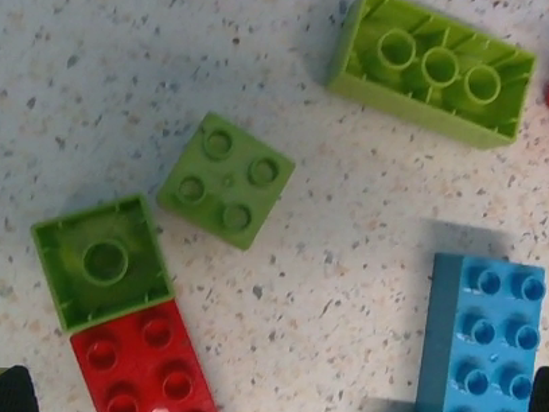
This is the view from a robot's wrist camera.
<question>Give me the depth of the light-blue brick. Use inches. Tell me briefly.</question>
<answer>The light-blue brick lies at roughly 6.7 in from the camera.</answer>
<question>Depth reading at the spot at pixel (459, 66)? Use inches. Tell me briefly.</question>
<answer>The spot at pixel (459, 66) has a depth from the camera of 7.0 in.</answer>
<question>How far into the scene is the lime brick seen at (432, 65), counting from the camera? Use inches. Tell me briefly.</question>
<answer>Measured from the camera, the lime brick seen at (432, 65) is 7.0 in away.</answer>
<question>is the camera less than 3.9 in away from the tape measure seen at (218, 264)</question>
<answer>I'd need a view that shows the tape measure, and this one doesn't.</answer>
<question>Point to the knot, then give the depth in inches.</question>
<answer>There isn't a knot in this view.</answer>
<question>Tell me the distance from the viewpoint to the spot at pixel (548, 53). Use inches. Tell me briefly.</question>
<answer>The z-distance from the camera to the spot at pixel (548, 53) is 8.0 in.</answer>
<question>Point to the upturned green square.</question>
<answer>(101, 263)</answer>
